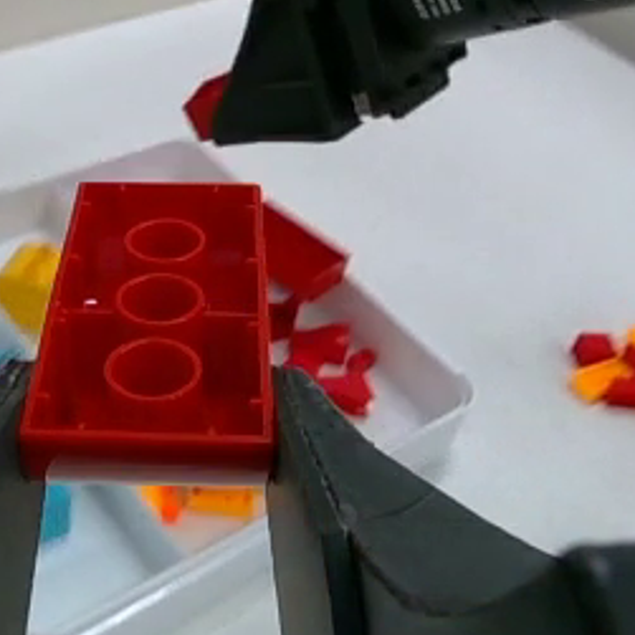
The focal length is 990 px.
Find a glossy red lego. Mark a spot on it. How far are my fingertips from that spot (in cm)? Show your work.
Where the fingertips would meet: pixel (150, 385), depth ≈ 14.9 cm
Glossy red lego: pixel (150, 375), depth ≈ 13.1 cm
Forward = object depth − fingertip depth = 13.1 − 14.9 = -1.8 cm
Right of the fingertips ≈ 0.1 cm
Down from the fingertips ≈ -0.3 cm
Straight-line distance = √(forward² + right² + down²) = √((-1.8)² + 0.1² + (-0.3)²) = 1.8 cm
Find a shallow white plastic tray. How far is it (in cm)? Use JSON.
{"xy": [112, 610], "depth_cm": 39.7}
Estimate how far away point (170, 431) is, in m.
0.122
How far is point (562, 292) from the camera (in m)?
0.636
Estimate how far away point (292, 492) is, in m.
0.108
